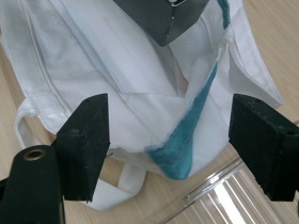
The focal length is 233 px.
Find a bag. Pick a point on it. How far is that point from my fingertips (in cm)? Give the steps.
Where the fingertips would meet: pixel (168, 109), depth ≈ 11.2 cm
Bag: pixel (100, 64), depth ≈ 26.5 cm
Forward = object depth − fingertip depth = 26.5 − 11.2 = 15.3 cm
Right of the fingertips ≈ -6.5 cm
Down from the fingertips ≈ -4.2 cm
Total distance = √(forward² + right² + down²) = √(15.3² + (-6.5)² + (-4.2)²) = 17.1 cm
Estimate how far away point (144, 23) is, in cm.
15.1
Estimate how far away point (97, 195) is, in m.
0.198
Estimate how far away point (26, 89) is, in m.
0.214
